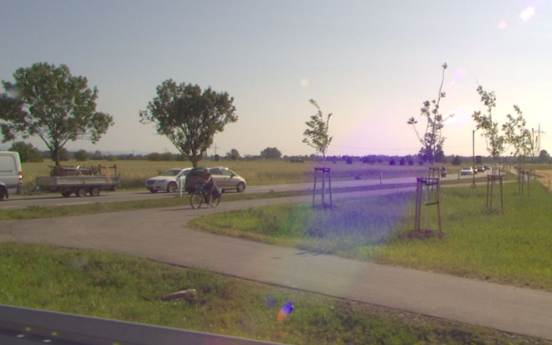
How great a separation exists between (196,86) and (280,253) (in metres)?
45.2

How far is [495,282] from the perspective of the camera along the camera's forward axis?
420 inches

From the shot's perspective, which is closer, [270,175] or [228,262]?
[228,262]

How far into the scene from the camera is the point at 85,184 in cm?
3277

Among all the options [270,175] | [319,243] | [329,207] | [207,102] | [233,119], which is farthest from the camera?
[270,175]

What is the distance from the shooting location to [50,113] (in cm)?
4529

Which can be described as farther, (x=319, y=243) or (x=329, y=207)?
(x=329, y=207)

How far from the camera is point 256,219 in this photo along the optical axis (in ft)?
65.3

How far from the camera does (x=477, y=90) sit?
26.0 m

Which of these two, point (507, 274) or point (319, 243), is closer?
point (507, 274)

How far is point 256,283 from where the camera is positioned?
10.1 metres

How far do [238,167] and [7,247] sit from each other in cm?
6550

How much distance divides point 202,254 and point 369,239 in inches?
202

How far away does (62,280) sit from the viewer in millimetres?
10894

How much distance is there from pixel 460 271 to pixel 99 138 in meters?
43.6

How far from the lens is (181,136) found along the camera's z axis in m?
60.4

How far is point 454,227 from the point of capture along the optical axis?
18.2 metres

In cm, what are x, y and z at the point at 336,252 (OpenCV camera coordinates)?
(147, 183, 1350)

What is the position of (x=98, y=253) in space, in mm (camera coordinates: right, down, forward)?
(-3605, 1620, 12547)

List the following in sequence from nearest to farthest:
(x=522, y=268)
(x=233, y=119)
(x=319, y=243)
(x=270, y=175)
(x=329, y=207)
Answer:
1. (x=522, y=268)
2. (x=319, y=243)
3. (x=329, y=207)
4. (x=233, y=119)
5. (x=270, y=175)

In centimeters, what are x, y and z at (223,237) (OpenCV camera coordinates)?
(-138, 170, 1592)

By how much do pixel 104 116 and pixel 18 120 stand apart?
5945mm

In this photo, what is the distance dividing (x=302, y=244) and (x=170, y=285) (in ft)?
16.2
